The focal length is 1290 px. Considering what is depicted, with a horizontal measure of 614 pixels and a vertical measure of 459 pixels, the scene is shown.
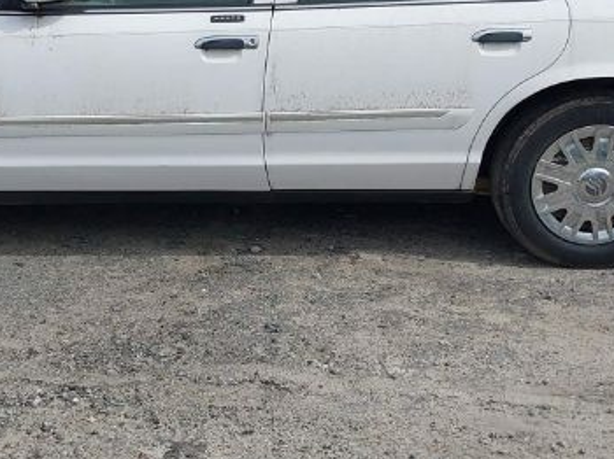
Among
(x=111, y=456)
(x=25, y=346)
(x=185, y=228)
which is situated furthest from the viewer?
(x=185, y=228)

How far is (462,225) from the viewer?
5.94m

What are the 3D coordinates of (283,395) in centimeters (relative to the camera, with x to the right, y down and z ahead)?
(-8, 53, 420)

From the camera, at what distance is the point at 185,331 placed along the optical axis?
15.4ft

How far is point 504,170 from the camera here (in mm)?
5273

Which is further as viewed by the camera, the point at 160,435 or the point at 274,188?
the point at 274,188

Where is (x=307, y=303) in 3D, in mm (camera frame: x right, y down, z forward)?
(1, 284, 4963)

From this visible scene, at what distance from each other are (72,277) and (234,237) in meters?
0.83

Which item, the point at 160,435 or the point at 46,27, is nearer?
the point at 160,435

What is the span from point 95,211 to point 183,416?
2.22 m

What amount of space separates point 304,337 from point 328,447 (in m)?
0.82

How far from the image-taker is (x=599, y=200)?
530cm

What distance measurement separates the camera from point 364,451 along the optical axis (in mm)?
3869

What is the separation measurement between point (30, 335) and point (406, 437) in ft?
4.87

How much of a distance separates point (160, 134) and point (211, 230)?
0.81 m

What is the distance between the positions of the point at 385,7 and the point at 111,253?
1.56m

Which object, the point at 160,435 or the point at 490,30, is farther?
the point at 490,30

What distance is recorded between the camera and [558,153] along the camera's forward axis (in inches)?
207

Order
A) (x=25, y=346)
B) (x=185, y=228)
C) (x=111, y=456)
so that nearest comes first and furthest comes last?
(x=111, y=456), (x=25, y=346), (x=185, y=228)

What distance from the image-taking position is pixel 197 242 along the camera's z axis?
5651 mm

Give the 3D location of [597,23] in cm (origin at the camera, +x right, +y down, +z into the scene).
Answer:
(113, -81, 512)

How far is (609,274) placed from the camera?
17.6 feet

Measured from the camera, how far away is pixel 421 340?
4.66m
